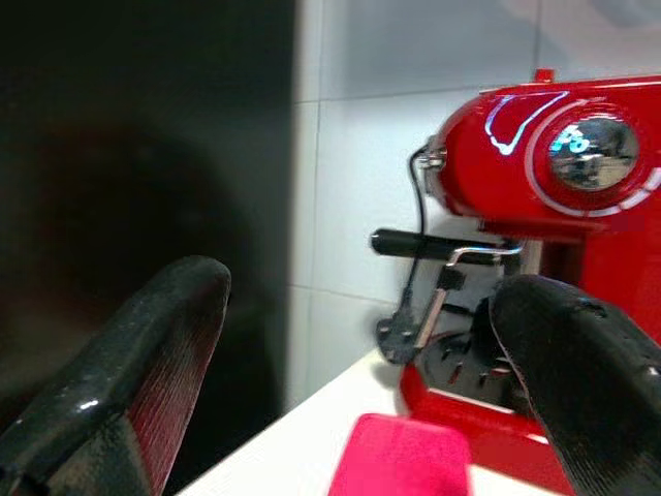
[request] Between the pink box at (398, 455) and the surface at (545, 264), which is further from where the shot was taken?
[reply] It would be the surface at (545, 264).
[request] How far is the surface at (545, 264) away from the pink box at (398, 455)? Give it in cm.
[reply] It comes to 21.6 centimetres.
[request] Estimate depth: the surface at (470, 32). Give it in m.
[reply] 0.503 metres, roughly.
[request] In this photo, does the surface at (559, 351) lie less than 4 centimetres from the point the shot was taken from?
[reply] no
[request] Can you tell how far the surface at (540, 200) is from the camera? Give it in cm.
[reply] 27.3 centimetres or so.
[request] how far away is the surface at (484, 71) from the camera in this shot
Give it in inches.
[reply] I'd say 19.6 inches.
